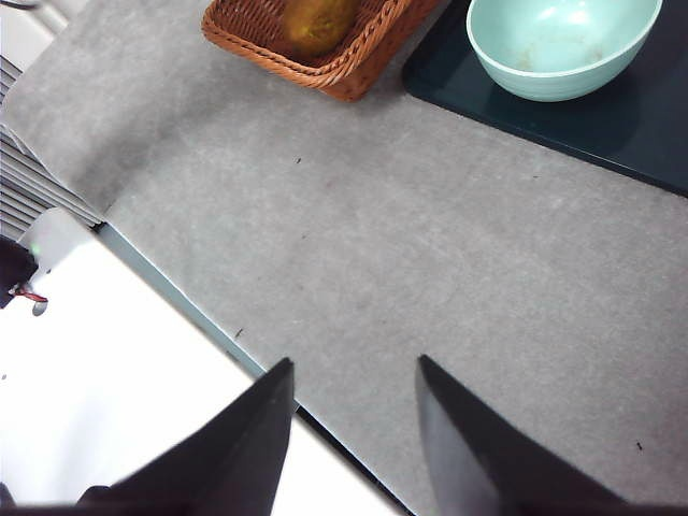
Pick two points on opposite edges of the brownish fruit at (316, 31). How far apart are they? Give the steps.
True size ≈ 6.1 cm
Edges: (282, 31), (349, 31)
Apparent size = 349 − 282 = 67 px
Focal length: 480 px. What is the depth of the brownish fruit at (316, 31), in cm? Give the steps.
Depth = focal length × true size / apparent size = 480 × 6.1 / 67 = 43.7 cm
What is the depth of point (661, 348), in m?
0.275
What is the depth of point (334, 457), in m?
0.317
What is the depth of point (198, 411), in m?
0.364
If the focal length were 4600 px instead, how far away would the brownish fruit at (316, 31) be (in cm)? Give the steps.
Depth = focal length × true size / apparent size = 4600 × 6.1 / 67 = 418.8 cm
